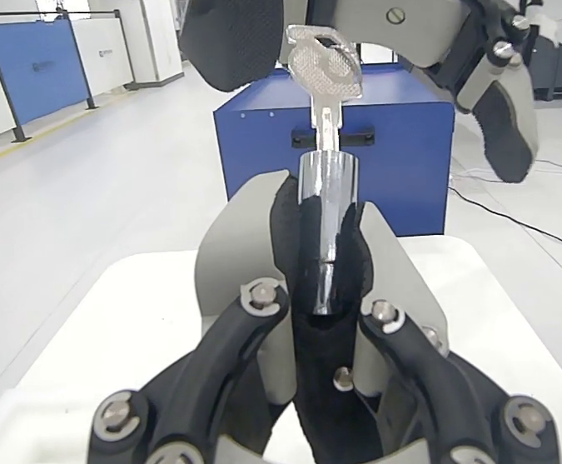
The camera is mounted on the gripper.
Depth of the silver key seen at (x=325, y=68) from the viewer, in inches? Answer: 5.4
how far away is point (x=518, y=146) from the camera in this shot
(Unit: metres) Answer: 0.145
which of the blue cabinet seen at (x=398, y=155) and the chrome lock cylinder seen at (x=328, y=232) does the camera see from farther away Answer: blue cabinet
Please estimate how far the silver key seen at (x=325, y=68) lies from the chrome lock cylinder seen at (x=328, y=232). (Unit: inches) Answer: 2.4
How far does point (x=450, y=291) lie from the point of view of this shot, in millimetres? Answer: 532
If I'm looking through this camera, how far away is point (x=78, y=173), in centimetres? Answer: 298.2
